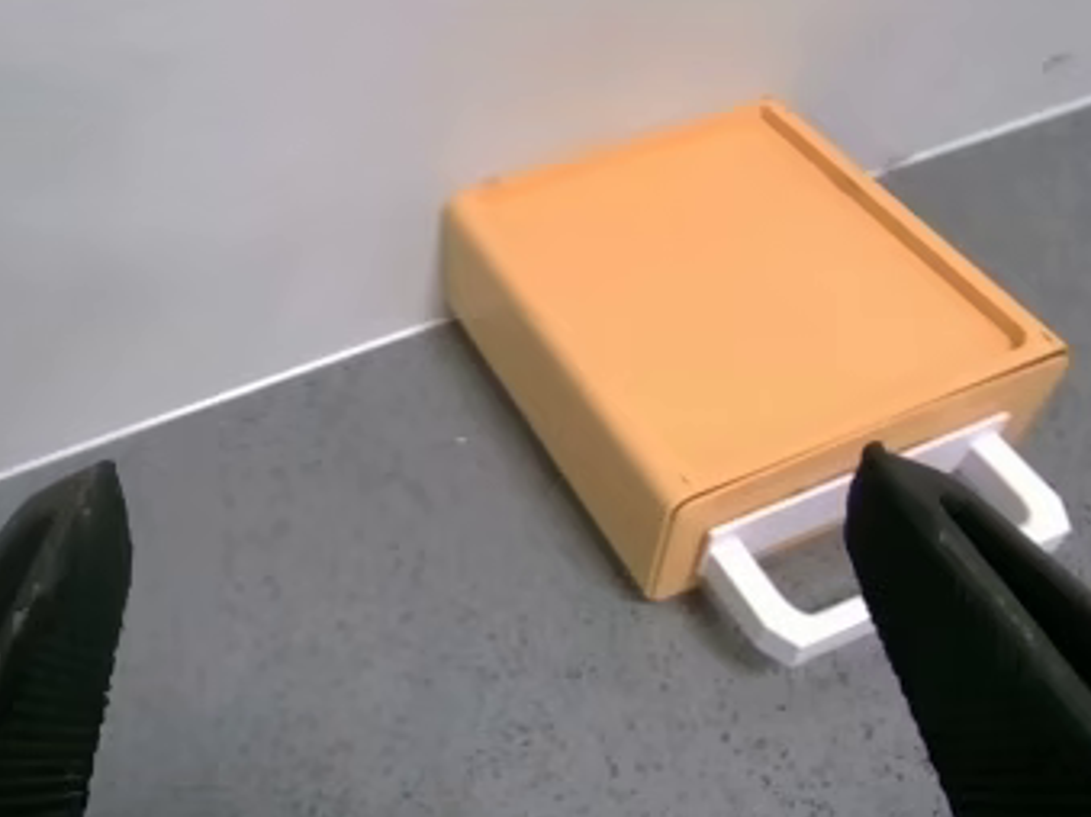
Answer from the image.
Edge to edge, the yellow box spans 20.5 cm.
